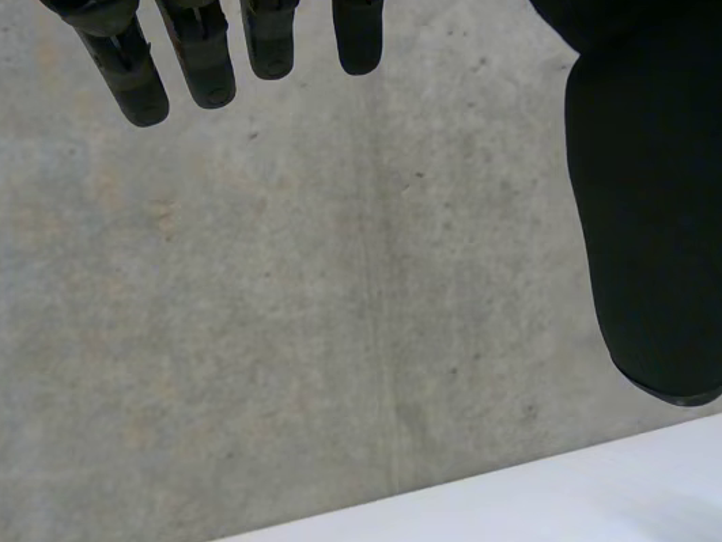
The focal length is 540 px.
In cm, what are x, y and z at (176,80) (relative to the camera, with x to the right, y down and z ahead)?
(-21.5, -22.2, 62.6)

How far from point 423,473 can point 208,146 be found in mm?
512

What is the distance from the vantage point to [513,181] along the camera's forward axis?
0.741 meters

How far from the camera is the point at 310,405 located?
27.02 inches

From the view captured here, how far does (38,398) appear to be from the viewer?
60.9 cm

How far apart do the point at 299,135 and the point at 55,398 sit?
0.418m

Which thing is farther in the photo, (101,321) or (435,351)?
(435,351)

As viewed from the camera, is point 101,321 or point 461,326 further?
point 461,326

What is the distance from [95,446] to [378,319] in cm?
36.7

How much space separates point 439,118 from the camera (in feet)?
2.327

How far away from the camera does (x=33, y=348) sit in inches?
23.81

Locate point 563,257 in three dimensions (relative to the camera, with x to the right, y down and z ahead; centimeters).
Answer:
(29.5, -2.0, 76.7)

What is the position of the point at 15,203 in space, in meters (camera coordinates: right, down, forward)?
(-0.379, -0.075, 0.594)

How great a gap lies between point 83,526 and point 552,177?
0.748 m

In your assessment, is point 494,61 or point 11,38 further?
point 494,61

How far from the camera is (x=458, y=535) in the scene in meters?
0.606

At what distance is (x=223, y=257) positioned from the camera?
650 millimetres

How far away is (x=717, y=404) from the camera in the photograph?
84.8 centimetres

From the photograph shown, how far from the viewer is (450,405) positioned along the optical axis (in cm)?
73.5

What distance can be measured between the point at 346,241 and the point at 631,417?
52.8 centimetres

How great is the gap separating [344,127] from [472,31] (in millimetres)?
224
